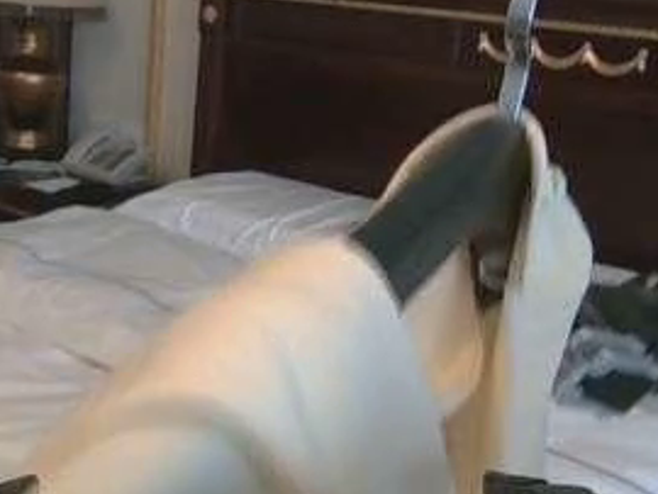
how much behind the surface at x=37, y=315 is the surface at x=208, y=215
62 cm
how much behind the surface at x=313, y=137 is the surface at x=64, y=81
36 cm
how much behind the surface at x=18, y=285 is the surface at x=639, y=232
45 cm
